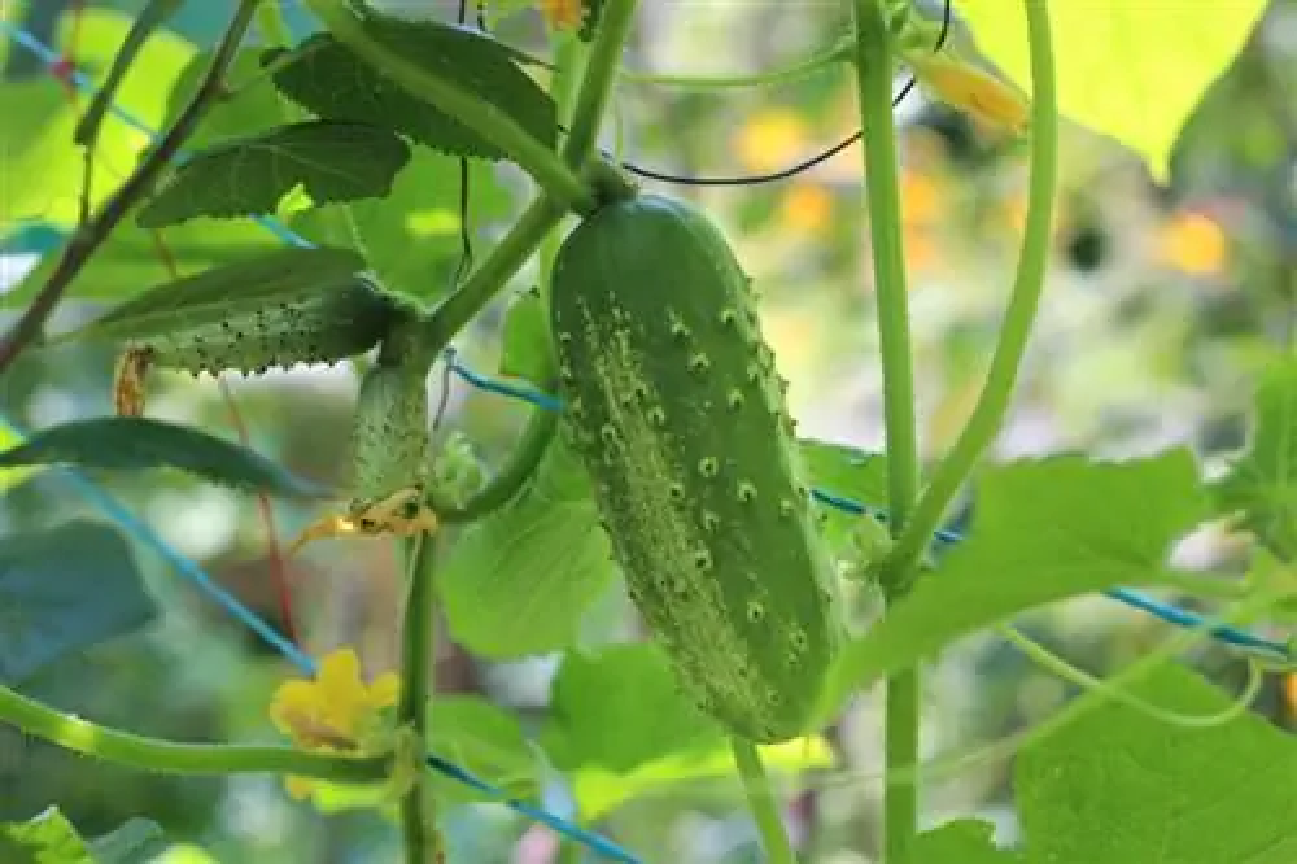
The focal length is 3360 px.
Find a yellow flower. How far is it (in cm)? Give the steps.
Position in the image: (335, 712)
Edge pixels: (291, 738), (395, 673)
Size in the image = sqrt((395 - 291)^2 + (738 - 673)^2) = 123 px
True size: about 2.5 cm
Depth = focal length * true size / size in the image = 3360 * 2.5 / 123 = 68.3 cm
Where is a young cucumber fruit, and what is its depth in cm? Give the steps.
Position in the image: (696, 460)
Edge pixels: (613, 206), (779, 740)
Size in the image = sqrt((779 - 613)^2 + (740 - 206)^2) = 559 px
True size: about 10.7 cm
Depth = focal length * true size / size in the image = 3360 * 10.7 / 559 = 64.3 cm
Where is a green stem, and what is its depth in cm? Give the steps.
Position in the image: (753, 76)
Edge pixels: (626, 79), (849, 58)
Size in the image = sqrt((849 - 626)^2 + (79 - 58)^2) = 224 px
True size: about 4.4 cm
Depth = focal length * true size / size in the image = 3360 * 4.4 / 224 = 66.0 cm
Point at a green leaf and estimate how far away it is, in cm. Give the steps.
Position in the image: (1033, 553)
Edge pixels: (831, 670), (1194, 463)
Size in the image = sqrt((1194 - 831)^2 + (670 - 463)^2) = 418 px
True size: about 6.3 cm
Depth = focal length * true size / size in the image = 3360 * 6.3 / 418 = 50.6 cm
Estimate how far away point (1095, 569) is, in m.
0.51
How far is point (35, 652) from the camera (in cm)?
71.3
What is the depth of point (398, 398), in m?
0.65
